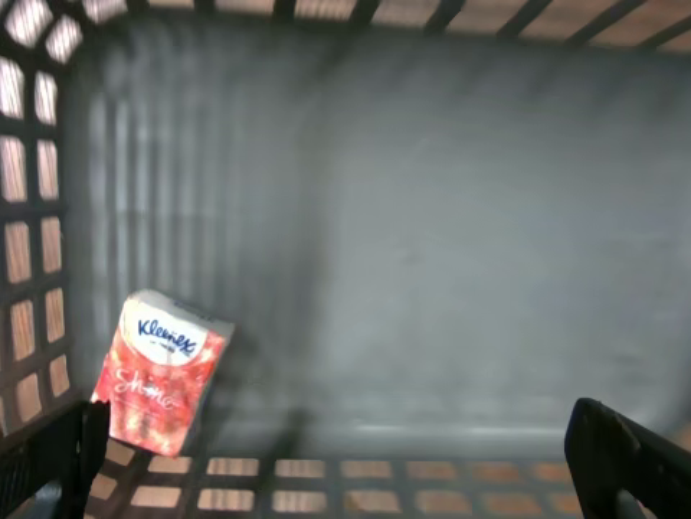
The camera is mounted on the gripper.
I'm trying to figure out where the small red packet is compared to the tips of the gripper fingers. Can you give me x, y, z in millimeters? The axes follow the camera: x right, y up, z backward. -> (-79, -7, -128)
